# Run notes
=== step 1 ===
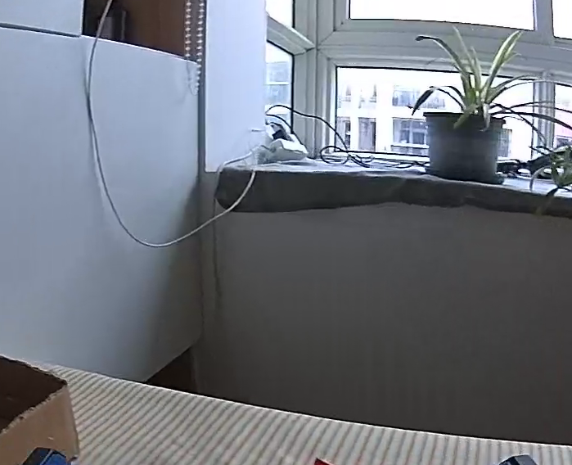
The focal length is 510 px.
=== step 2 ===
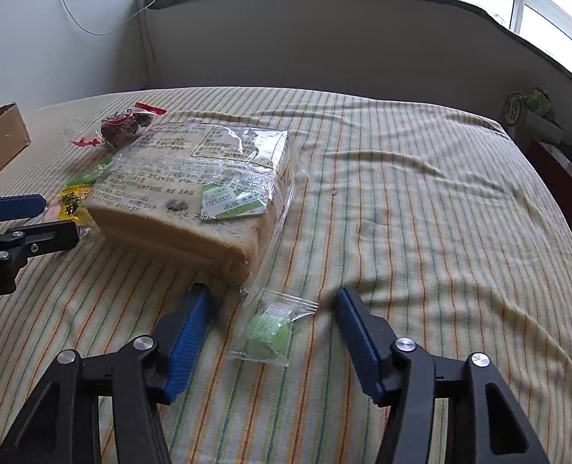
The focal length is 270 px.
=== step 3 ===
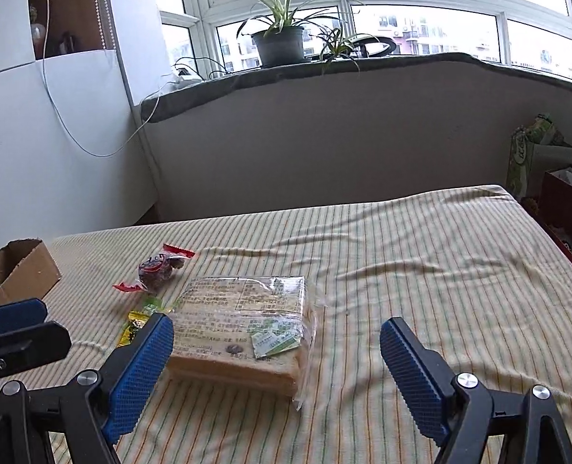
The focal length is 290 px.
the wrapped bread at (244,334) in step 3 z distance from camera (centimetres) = 17.6
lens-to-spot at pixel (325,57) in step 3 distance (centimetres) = 61.6
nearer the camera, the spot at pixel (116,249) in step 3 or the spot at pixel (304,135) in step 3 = spot at pixel (116,249) in step 3
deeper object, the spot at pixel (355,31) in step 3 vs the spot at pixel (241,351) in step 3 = spot at pixel (355,31) in step 3
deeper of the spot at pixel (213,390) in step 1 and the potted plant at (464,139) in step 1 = spot at pixel (213,390) in step 1
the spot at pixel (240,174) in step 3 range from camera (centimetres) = 78.9
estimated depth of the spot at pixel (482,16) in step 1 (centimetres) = 135.9
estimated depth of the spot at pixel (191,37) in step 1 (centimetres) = 81.4
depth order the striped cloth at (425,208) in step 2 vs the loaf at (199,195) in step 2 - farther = striped cloth
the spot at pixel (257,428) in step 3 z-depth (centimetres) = 15.0
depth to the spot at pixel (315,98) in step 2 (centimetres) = 26.7
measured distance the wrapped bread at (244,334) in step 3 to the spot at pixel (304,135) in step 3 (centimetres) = 61.9
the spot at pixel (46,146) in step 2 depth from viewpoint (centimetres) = 21.8
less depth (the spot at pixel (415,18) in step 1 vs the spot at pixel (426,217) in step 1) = spot at pixel (426,217) in step 1
